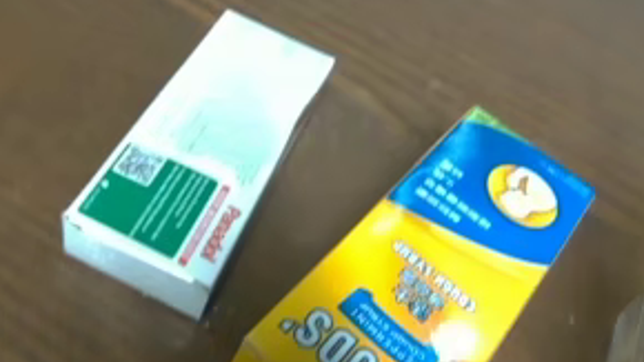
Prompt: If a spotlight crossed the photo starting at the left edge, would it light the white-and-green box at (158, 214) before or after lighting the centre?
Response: before

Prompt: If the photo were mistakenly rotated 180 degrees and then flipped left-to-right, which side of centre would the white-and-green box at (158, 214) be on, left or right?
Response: left

